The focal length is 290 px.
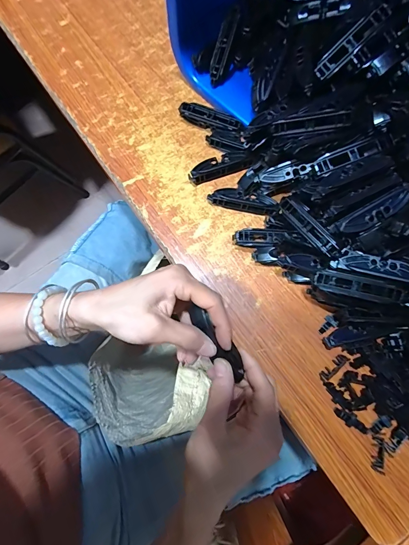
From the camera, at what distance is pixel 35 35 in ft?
1.271

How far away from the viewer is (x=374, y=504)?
27.2 cm

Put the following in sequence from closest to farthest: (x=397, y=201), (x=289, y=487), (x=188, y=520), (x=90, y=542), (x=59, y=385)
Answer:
(x=188, y=520) < (x=397, y=201) < (x=90, y=542) < (x=59, y=385) < (x=289, y=487)

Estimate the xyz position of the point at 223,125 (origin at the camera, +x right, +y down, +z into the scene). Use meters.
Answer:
(0.024, -0.178, 0.348)

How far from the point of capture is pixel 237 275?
323 mm

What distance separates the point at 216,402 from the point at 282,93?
1.051 feet

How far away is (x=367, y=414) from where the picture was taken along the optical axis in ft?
0.951

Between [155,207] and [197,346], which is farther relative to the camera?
[155,207]

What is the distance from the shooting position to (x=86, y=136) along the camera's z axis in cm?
35.7

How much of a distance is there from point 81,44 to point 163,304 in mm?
391

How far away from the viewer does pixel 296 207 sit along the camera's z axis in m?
0.293

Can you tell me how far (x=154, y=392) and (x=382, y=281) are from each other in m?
0.374

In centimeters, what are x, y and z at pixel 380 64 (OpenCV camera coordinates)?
(17.0, -20.0, 27.7)

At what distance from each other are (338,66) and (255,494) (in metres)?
0.572

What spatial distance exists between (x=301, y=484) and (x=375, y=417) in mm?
556

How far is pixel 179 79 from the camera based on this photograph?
0.379m

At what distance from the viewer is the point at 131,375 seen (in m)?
0.515

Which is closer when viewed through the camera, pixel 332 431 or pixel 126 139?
pixel 332 431

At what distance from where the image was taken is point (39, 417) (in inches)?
12.13

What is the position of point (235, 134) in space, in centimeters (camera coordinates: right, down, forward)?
(3.7, -16.6, 34.6)

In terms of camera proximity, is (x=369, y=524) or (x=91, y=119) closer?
(x=369, y=524)

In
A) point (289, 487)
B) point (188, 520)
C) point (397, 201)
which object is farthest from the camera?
point (289, 487)

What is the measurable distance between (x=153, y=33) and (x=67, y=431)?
0.514 m
